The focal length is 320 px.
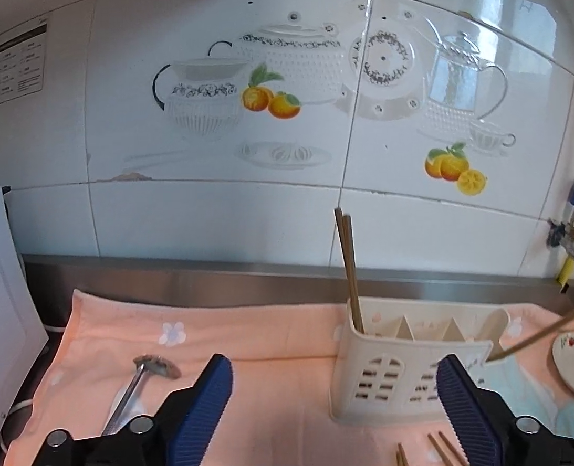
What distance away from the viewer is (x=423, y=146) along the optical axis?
0.361 m

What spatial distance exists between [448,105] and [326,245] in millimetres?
238

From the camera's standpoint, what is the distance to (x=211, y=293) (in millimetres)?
411

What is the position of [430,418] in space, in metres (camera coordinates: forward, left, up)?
(0.313, -0.168, -0.221)

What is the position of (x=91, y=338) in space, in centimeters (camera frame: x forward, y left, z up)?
(39.5, 29.3, -14.1)

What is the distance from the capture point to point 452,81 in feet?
1.064

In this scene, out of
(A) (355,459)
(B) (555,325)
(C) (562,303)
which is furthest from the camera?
(C) (562,303)

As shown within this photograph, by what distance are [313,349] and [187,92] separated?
357 millimetres

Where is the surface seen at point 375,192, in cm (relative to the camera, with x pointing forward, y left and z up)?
(38.7, -10.7, 5.1)

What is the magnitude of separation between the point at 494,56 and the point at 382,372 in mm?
405

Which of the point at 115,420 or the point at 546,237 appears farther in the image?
the point at 546,237

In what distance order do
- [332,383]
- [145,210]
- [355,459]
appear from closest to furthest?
[355,459], [332,383], [145,210]

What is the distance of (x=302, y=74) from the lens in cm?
32.7

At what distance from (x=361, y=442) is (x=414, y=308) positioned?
16.4 centimetres

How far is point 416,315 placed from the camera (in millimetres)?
324

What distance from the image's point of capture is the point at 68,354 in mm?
364

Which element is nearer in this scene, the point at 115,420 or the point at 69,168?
the point at 115,420

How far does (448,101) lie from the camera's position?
0.335 m

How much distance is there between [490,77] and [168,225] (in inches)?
17.75

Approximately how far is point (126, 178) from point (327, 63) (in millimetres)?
272

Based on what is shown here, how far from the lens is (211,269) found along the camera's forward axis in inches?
15.91

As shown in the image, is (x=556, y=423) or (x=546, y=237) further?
(x=546, y=237)

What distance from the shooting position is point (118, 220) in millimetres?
392
